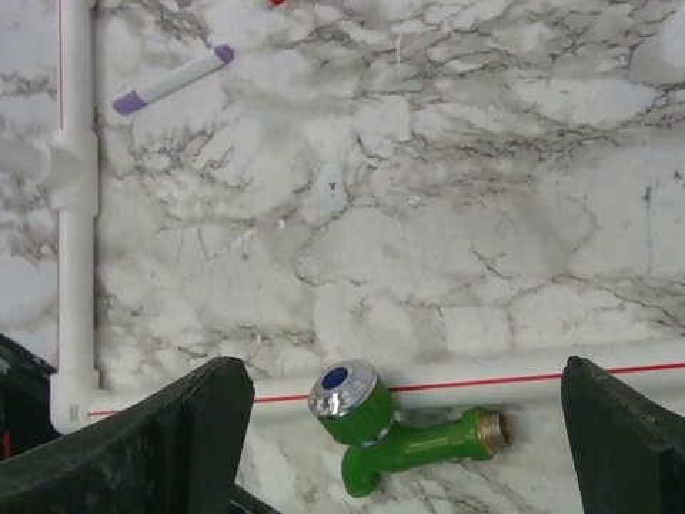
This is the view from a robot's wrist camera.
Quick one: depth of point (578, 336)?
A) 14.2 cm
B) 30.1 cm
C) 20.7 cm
B)
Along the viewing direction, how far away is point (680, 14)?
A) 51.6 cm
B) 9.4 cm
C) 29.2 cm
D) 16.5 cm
C)
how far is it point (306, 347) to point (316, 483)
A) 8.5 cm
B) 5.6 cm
A)
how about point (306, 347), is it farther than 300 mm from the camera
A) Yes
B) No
A)
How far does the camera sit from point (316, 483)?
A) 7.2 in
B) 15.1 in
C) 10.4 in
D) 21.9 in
B)
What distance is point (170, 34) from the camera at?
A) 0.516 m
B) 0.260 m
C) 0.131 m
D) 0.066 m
A)
